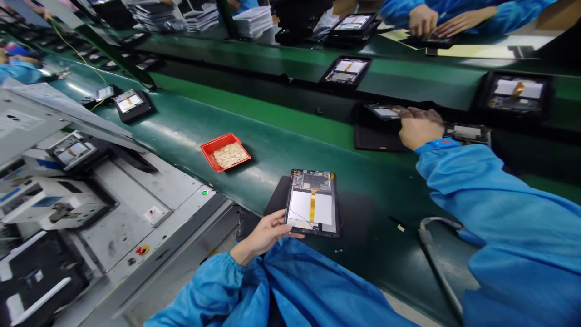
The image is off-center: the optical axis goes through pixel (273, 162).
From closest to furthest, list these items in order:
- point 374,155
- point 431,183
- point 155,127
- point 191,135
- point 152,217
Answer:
1. point 431,183
2. point 374,155
3. point 152,217
4. point 191,135
5. point 155,127

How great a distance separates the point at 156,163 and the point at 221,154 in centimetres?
34.6

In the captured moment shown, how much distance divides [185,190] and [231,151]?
0.863 feet

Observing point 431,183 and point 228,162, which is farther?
point 228,162

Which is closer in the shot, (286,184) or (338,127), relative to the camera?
(286,184)

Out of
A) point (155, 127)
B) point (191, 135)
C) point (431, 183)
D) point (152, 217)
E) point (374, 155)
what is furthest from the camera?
point (155, 127)

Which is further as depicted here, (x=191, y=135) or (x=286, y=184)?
(x=191, y=135)

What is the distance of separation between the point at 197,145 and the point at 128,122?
1.517ft

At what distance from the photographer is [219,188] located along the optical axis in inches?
18.65

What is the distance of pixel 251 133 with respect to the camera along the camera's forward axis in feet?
1.769

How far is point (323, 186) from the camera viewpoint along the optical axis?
387mm

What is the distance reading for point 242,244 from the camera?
306mm

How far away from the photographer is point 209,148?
517mm

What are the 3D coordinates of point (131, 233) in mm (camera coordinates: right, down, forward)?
(-489, 326, 497)

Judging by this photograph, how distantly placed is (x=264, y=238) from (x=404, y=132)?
456mm

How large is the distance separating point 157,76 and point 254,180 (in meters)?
1.043

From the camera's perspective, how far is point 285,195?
38.2 cm

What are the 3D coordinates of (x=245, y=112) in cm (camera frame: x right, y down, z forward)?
(-11.2, -26.9, 59.0)

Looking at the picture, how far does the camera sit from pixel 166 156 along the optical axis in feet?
1.834

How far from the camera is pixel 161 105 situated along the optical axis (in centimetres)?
72.1

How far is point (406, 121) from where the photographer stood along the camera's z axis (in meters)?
0.336

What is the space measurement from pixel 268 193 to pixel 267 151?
18.0 centimetres

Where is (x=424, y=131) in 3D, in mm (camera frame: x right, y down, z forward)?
(336, -89, 316)
